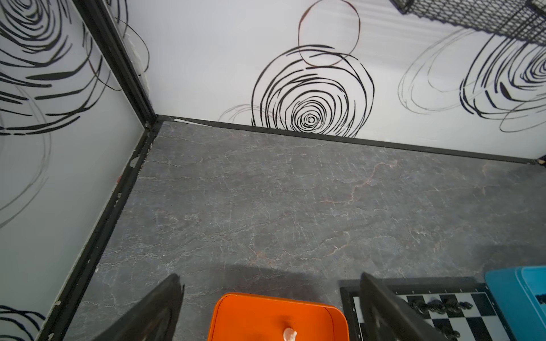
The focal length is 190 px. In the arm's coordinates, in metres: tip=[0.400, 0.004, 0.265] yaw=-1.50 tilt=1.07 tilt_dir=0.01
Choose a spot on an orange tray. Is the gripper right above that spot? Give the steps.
Orange tray: pixel (249, 317)
Going straight down, the gripper lands at: (252, 304)
Error right in the picture ≈ -0.004 m
Error up in the picture ≈ -0.017 m
Picture right, in the arm's axes = (cos(yaw), sin(yaw)) = (cos(-1.50), sin(-1.50)) = (0.071, -0.997)
Picture up, in the arm's axes = (-sin(yaw), cos(yaw)) = (0.997, 0.071)
Move = error right × picture right + error up × picture up = -0.004 × (0.071, -0.997) + (-0.017) × (0.997, 0.071) = (-0.017, 0.003) m
Goal = tip + move = (0.400, 0.004) + (-0.017, 0.003) = (0.383, 0.007) m
Distance to move = √((-0.017)² + 0.003²) = 0.017 m
Lined up (within 0.02 m)? 0.017 < 0.02, so yes
